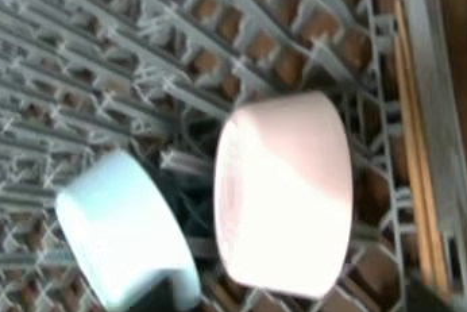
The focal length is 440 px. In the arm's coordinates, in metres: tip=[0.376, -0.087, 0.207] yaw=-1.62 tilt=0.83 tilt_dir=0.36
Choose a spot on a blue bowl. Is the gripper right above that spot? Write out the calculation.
Blue bowl: pixel (126, 232)
Where the gripper would land: (410, 277)
Error right in the picture ≈ -0.145 m
Error up in the picture ≈ 0.024 m
Picture right, in the arm's axes = (cos(yaw), sin(yaw)) = (cos(-1.62), sin(-1.62)) = (-0.049, -0.999)
Picture up, in the arm's axes = (-sin(yaw), cos(yaw)) = (0.999, -0.049)
Move = error right × picture right + error up × picture up = -0.145 × (-0.049, -0.999) + 0.024 × (0.999, -0.049) = (0.031, 0.144) m
Goal = tip + move = (0.376, -0.087) + (0.031, 0.144) = (0.407, 0.057) m
Length of the move = √(0.031² + 0.144²) = 0.147 m
Lined up (within 0.02 m)? 0.147 ≥ 0.02, so no
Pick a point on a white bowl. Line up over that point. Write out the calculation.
White bowl: pixel (281, 193)
Where the gripper would land: (410, 277)
Error right in the picture ≈ -0.042 m
Error up in the picture ≈ 0.039 m
Picture right, in the arm's axes = (cos(yaw), sin(yaw)) = (cos(-1.62), sin(-1.62)) = (-0.049, -0.999)
Picture up, in the arm's axes = (-sin(yaw), cos(yaw)) = (0.999, -0.049)
Move = error right × picture right + error up × picture up = -0.042 × (-0.049, -0.999) + 0.039 × (0.999, -0.049) = (0.041, 0.040) m
Goal = tip + move = (0.376, -0.087) + (0.041, 0.040) = (0.417, -0.047) m
Length of the move = √(0.041² + 0.040²) = 0.057 m
Lined up to begin with (within 0.02 m)? 0.057 ≥ 0.02, so no
